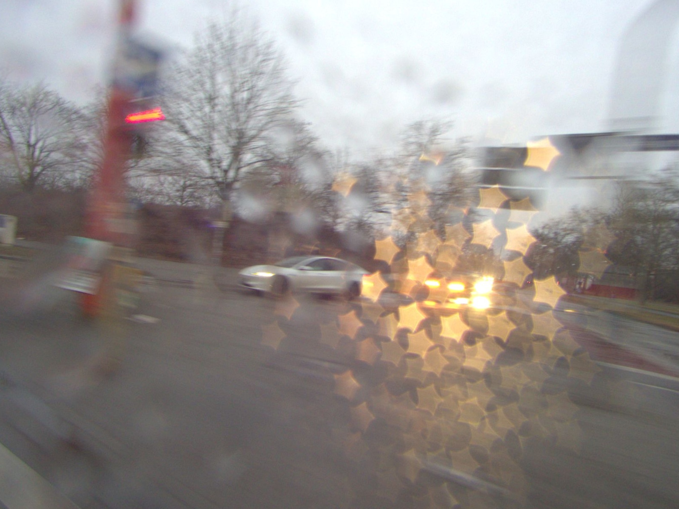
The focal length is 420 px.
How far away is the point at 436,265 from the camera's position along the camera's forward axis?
2355 inches

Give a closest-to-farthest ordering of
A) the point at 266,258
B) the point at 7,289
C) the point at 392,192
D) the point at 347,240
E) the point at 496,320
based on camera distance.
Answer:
the point at 7,289
the point at 496,320
the point at 266,258
the point at 392,192
the point at 347,240

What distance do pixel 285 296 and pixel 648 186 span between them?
1005cm

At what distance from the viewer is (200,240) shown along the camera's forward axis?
2515cm

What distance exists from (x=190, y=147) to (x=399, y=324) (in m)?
17.9

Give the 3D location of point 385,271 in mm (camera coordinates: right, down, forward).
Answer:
(5625, 2042, 50506)

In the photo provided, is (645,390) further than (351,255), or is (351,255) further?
(351,255)

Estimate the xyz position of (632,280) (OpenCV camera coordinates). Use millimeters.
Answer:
(3673, 307, 5062)

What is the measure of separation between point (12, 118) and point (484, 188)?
109ft

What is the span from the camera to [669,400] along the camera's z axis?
6.02 metres

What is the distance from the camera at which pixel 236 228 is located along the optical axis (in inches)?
1113

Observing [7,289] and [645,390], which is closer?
[645,390]

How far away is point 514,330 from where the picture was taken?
11256 mm

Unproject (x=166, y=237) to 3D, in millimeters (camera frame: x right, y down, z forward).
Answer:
(-9969, -932, 24805)

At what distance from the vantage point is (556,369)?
23.7ft

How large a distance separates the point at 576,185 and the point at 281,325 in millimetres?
5738

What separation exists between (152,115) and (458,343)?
6.85 metres

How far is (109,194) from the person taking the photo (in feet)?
23.4

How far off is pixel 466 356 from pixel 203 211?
71.7ft

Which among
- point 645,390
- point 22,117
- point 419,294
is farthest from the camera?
point 22,117

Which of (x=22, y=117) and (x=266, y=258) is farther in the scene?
(x=22, y=117)

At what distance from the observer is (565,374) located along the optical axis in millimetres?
6873

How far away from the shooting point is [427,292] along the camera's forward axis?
2469cm
